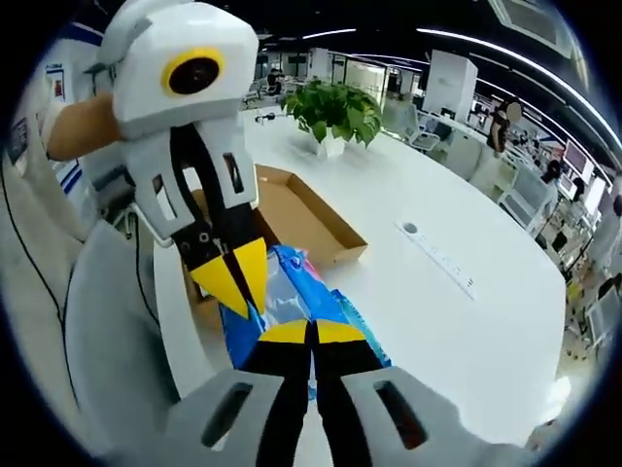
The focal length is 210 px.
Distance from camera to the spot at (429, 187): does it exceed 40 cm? yes
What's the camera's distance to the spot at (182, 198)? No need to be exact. 9 cm
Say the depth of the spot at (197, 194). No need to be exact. 42 cm
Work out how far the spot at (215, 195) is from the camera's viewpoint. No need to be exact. 10 cm
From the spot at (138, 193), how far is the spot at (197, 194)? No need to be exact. 39 cm
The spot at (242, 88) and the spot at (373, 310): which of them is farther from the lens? the spot at (373, 310)
